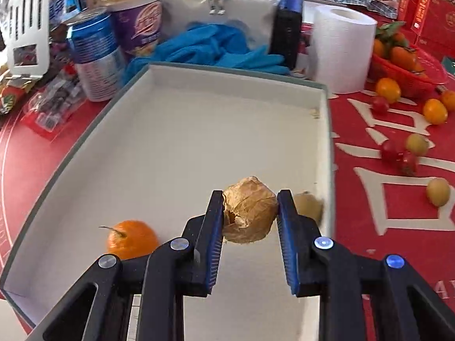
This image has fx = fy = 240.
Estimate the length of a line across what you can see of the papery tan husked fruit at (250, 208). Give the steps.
Real span ~ 3.2 cm
Endpoints: (249, 243), (251, 176)
Span in pixels = sqrt((251 - 249)**2 + (243 - 176)**2) = 67 px
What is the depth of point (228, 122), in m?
0.243
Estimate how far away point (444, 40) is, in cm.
104.4
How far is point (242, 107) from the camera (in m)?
0.260
